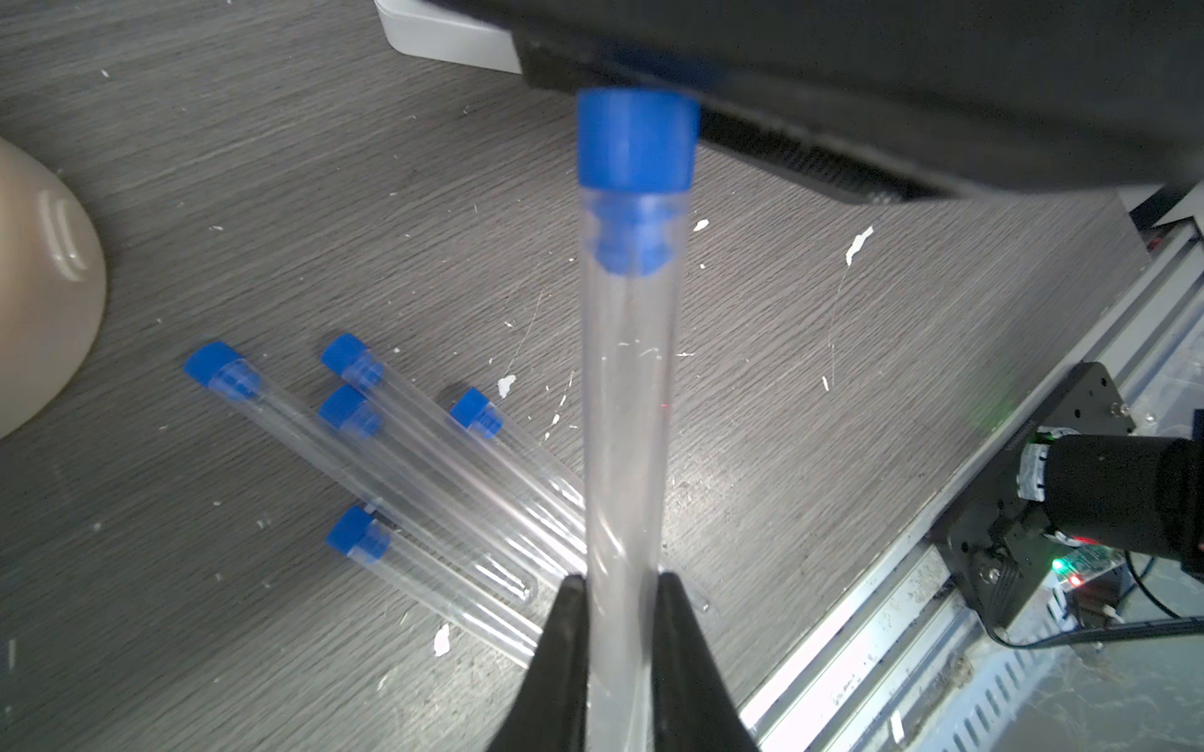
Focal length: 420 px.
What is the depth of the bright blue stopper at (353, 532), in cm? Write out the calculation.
Actual size ~ 2.2 cm
Opposite edges: (338, 520), (380, 556)
Size in the image = sqrt((380 - 338)**2 + (556 - 520)**2) = 55 px
Depth = focal length * actual size / size in the image = 420 * 2.2 / 55 = 16.8 cm
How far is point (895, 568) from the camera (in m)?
0.252
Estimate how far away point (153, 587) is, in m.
0.154
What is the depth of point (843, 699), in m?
0.231
